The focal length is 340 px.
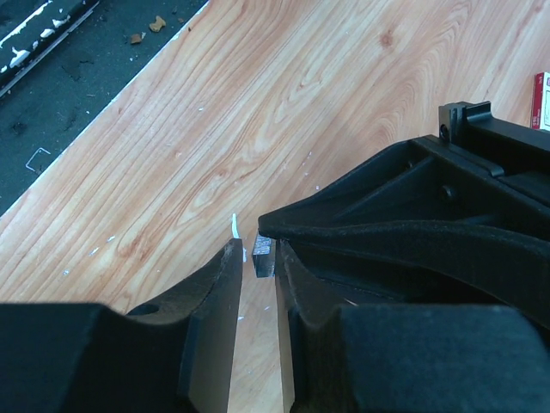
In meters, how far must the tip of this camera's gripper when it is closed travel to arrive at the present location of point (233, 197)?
0.078

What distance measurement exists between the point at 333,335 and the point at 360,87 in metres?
0.263

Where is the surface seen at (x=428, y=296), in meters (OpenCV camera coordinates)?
(0.055, 0.032, 0.116)

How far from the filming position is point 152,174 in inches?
7.64

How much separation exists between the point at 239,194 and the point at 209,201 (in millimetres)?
21

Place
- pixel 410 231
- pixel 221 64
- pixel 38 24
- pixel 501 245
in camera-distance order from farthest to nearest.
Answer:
pixel 221 64
pixel 38 24
pixel 410 231
pixel 501 245

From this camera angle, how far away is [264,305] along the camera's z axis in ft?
0.778

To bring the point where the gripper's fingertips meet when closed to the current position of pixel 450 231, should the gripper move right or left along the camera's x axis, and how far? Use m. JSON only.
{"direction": "right", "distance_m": 0.057}

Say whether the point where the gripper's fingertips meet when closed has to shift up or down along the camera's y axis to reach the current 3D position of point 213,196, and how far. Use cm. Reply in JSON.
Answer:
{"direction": "up", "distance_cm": 2.4}

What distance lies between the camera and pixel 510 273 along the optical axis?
0.082 meters

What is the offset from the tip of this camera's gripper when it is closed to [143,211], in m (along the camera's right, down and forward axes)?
(-0.068, -0.016, 0.044)

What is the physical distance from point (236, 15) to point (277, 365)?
244 millimetres

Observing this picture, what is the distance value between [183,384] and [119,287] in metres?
0.145

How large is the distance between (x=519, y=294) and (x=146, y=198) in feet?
0.578

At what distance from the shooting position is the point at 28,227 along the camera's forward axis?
0.545ft

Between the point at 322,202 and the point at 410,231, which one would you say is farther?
the point at 322,202

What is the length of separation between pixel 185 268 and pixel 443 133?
159 mm

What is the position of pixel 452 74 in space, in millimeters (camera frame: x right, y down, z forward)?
(178, -129, 328)

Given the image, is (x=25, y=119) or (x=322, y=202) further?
(x=25, y=119)

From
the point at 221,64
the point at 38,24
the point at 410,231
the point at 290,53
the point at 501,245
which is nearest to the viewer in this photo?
the point at 501,245

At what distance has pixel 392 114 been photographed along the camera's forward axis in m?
0.290

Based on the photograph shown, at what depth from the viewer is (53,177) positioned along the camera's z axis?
0.558 feet

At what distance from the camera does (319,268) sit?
0.461ft

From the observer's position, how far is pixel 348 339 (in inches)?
1.36

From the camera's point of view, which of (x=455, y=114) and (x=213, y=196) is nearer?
(x=455, y=114)

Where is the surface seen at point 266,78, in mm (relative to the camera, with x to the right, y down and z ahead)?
(-4, -85, 227)

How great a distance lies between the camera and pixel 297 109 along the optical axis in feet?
0.792
